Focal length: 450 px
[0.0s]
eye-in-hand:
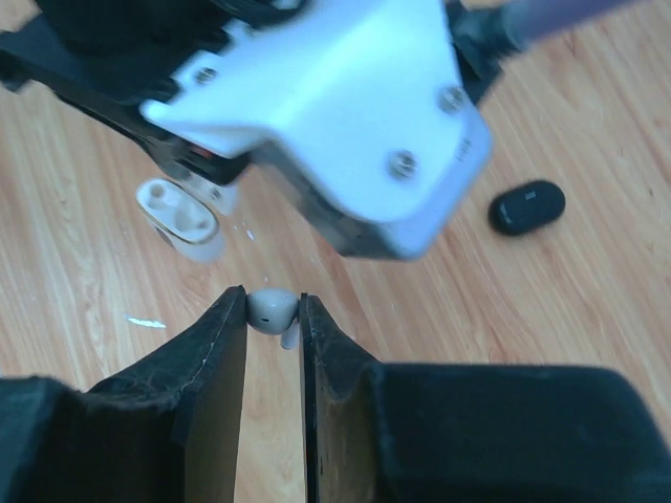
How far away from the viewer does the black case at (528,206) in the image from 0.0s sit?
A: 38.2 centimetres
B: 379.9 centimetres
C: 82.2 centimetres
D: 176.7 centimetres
A: 38.2 centimetres
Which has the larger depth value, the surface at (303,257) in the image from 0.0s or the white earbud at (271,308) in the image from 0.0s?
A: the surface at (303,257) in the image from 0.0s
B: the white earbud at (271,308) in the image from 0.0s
A: the surface at (303,257) in the image from 0.0s
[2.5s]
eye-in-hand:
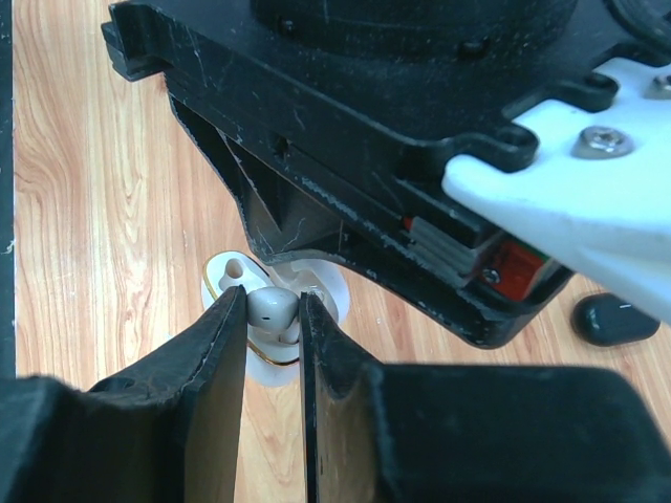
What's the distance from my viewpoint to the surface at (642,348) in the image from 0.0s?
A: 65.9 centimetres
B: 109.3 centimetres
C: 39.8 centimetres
C: 39.8 centimetres
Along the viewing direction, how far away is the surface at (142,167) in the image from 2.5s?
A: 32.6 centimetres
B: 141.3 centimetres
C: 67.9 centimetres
A: 32.6 centimetres
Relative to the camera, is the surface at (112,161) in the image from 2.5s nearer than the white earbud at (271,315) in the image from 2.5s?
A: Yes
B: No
B: No
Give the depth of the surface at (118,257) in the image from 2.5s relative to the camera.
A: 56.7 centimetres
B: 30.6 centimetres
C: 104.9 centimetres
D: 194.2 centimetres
B: 30.6 centimetres
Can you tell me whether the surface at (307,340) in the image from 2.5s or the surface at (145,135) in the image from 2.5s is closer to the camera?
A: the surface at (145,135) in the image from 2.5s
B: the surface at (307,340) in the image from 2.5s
B: the surface at (307,340) in the image from 2.5s
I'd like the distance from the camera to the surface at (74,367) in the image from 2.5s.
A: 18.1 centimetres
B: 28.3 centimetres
B: 28.3 centimetres
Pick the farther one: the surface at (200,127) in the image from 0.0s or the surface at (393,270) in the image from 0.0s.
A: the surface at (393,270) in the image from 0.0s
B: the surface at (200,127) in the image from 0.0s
A: the surface at (393,270) in the image from 0.0s
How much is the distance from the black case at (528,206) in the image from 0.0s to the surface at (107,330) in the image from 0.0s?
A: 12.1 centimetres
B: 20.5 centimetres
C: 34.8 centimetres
C: 34.8 centimetres
